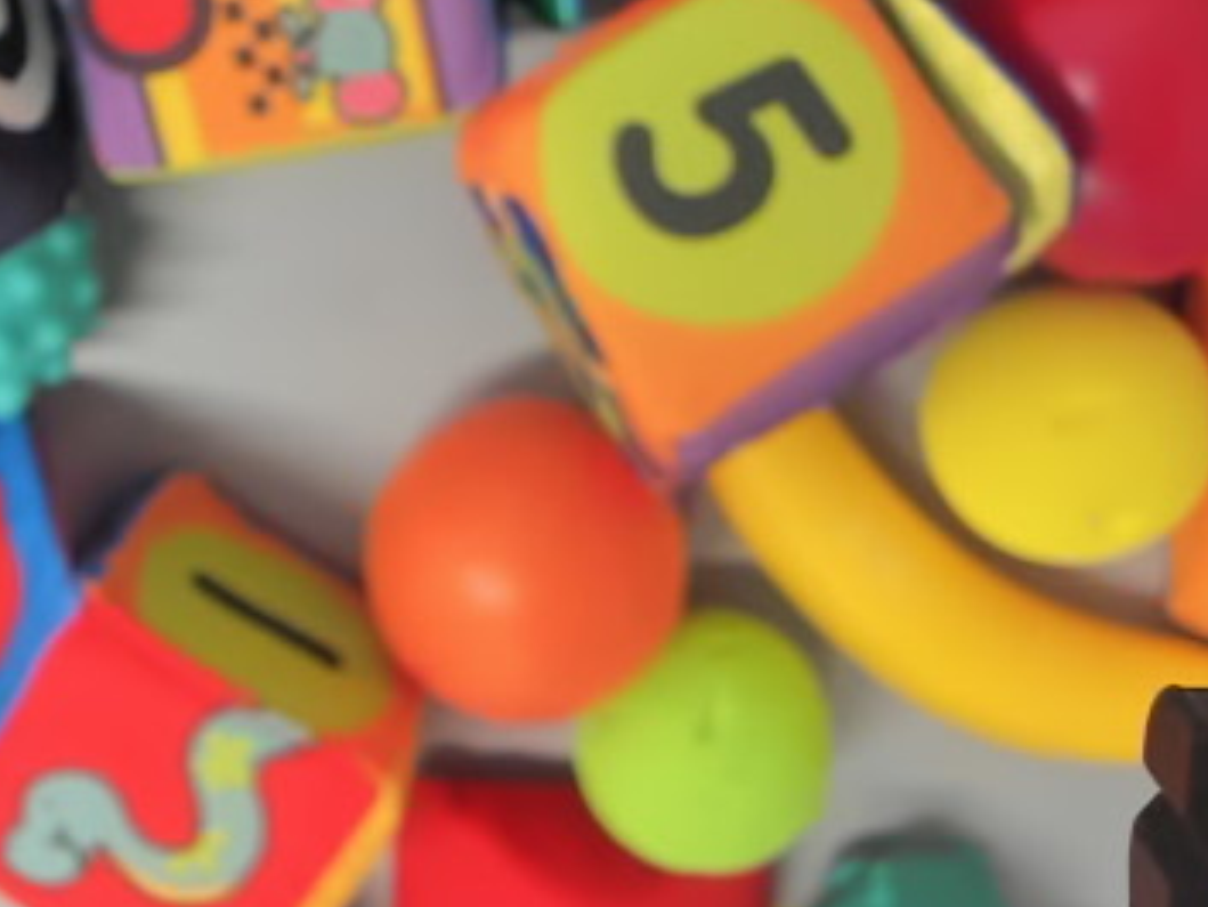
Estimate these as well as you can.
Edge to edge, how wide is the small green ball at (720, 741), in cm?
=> 5.9 centimeters.
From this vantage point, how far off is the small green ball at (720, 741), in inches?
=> 15.2 inches.
